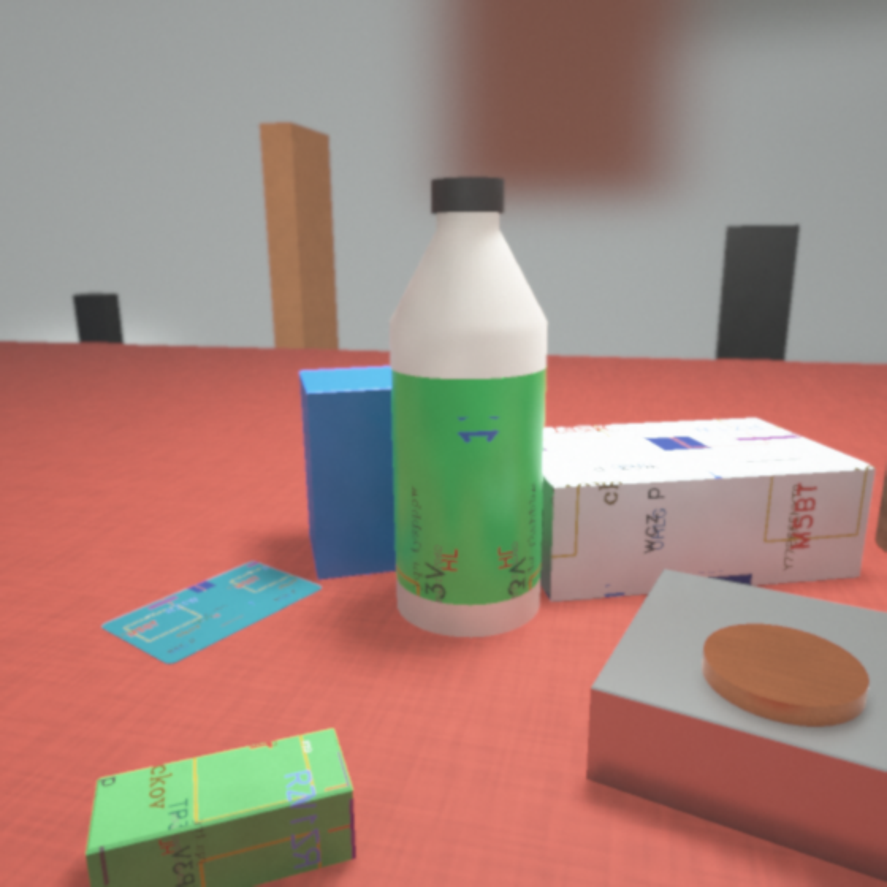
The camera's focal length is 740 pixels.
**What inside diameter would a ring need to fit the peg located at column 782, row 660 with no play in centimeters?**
4.6

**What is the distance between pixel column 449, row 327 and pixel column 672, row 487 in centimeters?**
13.4

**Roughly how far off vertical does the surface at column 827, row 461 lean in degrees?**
89

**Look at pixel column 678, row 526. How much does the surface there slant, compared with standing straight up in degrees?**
0

